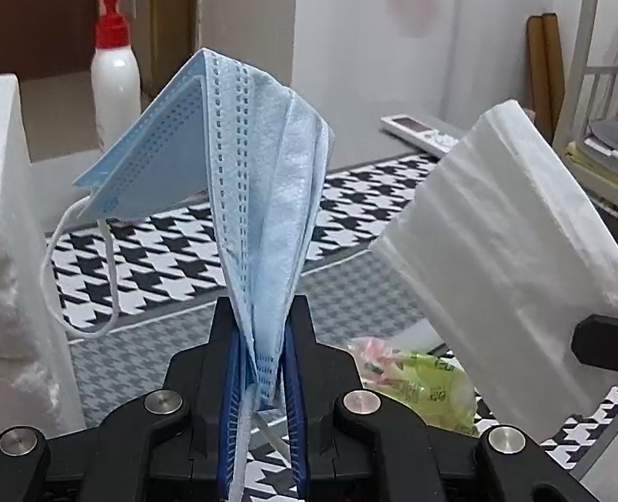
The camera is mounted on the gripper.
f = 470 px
farther from camera: the point at (286, 33) or the point at (520, 387)? Tell me briefly. Answer: The point at (286, 33) is the more distant one.
Of the point at (218, 400) and the point at (400, 32), which is a longer way from the camera? Tell me briefly. Answer: The point at (400, 32) sits farther back.
Does the point at (392, 191) lie farther from the camera than the point at (611, 375)? Reply YES or NO. Answer: YES
